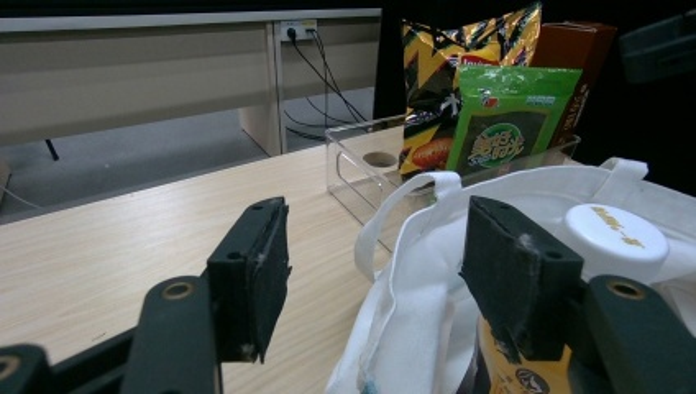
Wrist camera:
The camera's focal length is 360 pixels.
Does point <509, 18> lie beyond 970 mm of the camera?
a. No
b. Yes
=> a
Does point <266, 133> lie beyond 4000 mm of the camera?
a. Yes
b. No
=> b
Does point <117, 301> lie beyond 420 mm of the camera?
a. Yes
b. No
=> b
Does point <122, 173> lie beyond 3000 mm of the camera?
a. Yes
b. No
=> b
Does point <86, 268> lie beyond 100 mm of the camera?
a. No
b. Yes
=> b
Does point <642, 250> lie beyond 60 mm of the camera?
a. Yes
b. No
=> a
